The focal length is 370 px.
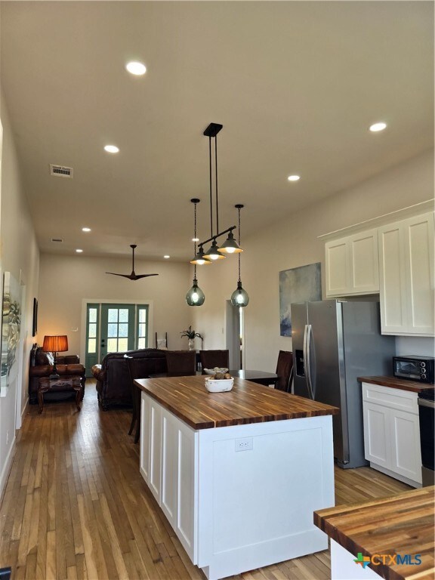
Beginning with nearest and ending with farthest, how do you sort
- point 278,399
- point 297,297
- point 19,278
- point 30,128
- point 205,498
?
point 205,498
point 278,399
point 30,128
point 19,278
point 297,297

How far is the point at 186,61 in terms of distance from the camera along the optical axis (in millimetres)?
2428

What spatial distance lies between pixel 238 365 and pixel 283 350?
9.55ft

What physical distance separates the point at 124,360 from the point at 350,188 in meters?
4.30

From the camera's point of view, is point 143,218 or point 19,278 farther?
point 143,218

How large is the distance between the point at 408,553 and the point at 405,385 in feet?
9.28

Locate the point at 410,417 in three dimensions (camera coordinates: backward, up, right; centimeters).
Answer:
(-323, -113, 171)

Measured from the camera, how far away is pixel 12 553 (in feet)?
7.62

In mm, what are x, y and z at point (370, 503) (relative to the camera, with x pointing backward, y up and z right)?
(-1029, -601, 431)

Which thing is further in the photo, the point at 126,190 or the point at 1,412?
the point at 126,190

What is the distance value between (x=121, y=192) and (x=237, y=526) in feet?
13.7

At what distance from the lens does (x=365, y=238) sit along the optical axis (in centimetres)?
401

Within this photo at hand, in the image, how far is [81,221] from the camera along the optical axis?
20.9 ft

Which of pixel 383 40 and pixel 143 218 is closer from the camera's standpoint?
pixel 383 40

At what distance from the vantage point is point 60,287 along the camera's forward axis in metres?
9.70

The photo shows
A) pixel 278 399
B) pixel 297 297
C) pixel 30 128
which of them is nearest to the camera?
pixel 278 399

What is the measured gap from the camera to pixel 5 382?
2.94m

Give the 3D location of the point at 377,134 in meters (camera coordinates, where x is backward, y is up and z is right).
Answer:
(-3.42, 1.45, 1.50)

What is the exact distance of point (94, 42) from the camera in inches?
89.4

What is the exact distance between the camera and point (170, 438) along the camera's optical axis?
8.34ft

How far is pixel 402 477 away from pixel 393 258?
80.7 inches

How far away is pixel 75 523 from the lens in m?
2.66

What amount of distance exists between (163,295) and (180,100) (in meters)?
8.16
